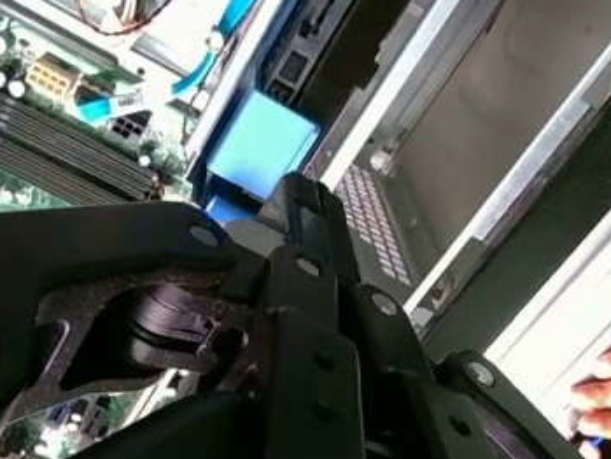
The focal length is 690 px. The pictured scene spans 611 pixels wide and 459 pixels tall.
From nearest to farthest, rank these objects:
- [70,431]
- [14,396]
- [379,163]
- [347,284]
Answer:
[14,396] → [347,284] → [379,163] → [70,431]

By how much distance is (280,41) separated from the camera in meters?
0.193

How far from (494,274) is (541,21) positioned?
12.2 centimetres

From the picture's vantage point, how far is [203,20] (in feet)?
1.066

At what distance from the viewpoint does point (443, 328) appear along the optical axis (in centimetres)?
20.7

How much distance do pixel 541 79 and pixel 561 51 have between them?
1.1cm

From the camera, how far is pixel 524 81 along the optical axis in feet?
0.872

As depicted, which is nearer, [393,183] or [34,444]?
[393,183]

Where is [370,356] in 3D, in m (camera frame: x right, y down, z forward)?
(0.010, 0.021, 0.113)

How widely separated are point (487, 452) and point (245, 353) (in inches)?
1.46

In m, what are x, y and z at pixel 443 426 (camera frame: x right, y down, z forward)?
(0.018, 0.026, 0.092)

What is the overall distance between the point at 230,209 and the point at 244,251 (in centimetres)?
7.8

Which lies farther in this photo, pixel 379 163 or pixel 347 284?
pixel 379 163

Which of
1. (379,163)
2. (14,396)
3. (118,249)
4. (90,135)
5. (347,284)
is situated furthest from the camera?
(379,163)

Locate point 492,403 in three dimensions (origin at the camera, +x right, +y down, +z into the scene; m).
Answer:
(0.031, 0.029, 0.116)

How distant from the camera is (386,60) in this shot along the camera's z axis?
19.4 centimetres

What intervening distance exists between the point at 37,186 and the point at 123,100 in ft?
0.293

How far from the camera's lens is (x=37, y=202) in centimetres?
35.1

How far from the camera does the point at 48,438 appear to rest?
1.358 feet

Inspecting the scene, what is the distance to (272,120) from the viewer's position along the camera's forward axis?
0.635 ft

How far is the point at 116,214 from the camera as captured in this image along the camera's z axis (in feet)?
0.347

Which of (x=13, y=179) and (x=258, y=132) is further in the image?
(x=13, y=179)
